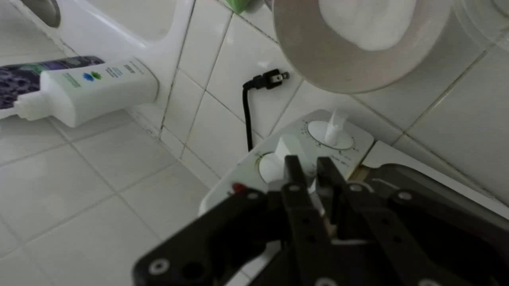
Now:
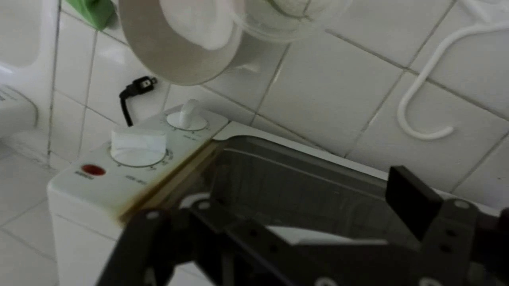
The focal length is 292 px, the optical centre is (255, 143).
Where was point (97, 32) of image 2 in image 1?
[232, 15]
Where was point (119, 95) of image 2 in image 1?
[243, 84]
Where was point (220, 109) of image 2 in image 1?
[356, 119]
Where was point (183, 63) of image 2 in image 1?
[333, 63]
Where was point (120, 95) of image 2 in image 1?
[244, 85]
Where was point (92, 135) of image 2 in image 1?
[205, 119]
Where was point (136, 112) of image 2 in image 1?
[257, 106]
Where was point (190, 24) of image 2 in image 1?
[349, 16]
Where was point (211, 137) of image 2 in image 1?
[361, 162]
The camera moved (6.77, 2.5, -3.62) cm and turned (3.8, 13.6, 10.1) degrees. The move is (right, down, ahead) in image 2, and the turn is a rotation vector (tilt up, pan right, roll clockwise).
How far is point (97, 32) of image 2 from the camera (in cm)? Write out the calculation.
Same point in image 1: (232, 15)
Lens distortion: small
Corrected for the turn = (232, 15) rotated by (-3.8, -13.6, -10.1) degrees = (140, 43)
Disparity in x = 140 − 97 = 43 px
Pixels from centre = 140 − 255 = -115 px
Depth = (focal length × move right − pixels from centre × move ahead) ÷ disparity = (292 × 6.77 − (-115) × (-3.62)) ÷ 43 = (1976.84 − 416.3) ÷ 43 = 1560.54 ÷ 43 = 36.3 cm
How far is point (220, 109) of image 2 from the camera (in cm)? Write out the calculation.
Same point in image 1: (356, 119)
Lens distortion: small
Corrected for the turn = (356, 119) rotated by (-3.8, -13.6, -10.1) degrees = (279, 129)
Disparity in x = 279 − 220 = 59 px
Pixels from centre = 279 − 255 = 24 px
Depth = (focal length × move right − pixels from centre × move ahead) ÷ disparity = (292 × 6.77 − 24 × (-3.62)) ÷ 59 = (1976.84 − (-86.88)) ÷ 59 = 2063.72 ÷ 59 = 35.0 cm
